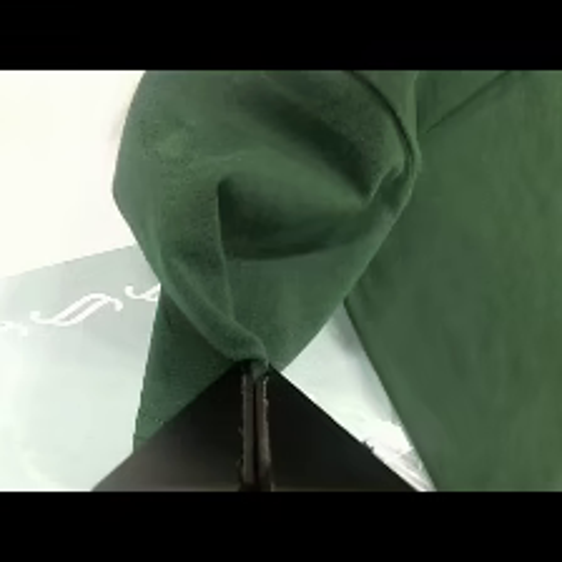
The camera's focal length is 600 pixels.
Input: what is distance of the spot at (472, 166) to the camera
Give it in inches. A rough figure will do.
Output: 10 in
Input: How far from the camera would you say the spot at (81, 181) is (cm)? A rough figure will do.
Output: 22 cm
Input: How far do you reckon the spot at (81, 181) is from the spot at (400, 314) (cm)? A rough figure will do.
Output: 15 cm
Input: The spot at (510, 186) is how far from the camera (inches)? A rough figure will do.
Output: 10 in
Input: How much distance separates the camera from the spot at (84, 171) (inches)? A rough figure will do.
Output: 8 in
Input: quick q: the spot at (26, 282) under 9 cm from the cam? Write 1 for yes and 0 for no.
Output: 0
